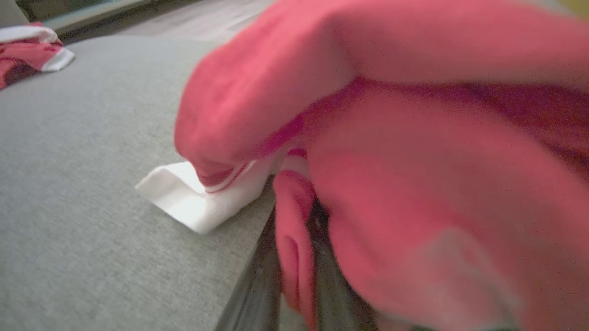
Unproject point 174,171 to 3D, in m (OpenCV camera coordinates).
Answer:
(-0.060, -0.006, 0.113)

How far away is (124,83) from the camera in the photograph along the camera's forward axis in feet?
0.73

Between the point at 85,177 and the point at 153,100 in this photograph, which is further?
the point at 153,100

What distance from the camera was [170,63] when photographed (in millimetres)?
253

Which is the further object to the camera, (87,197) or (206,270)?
(87,197)

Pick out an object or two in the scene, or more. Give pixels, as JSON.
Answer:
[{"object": "red garment", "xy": [413, 161]}]

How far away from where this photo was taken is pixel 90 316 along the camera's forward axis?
94mm

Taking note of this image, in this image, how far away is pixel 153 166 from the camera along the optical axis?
0.14 m

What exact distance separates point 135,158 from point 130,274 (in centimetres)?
8.1

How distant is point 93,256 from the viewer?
0.11 metres

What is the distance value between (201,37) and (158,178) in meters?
1.66

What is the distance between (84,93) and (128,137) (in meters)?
0.12

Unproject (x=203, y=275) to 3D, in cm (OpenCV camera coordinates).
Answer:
(-4.1, 4.1, 10.1)

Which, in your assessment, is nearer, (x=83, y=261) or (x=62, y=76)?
(x=83, y=261)

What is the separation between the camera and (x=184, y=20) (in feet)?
5.41

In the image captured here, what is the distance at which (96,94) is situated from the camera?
0.702ft

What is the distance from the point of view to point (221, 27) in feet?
4.94

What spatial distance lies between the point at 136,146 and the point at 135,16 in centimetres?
241.8
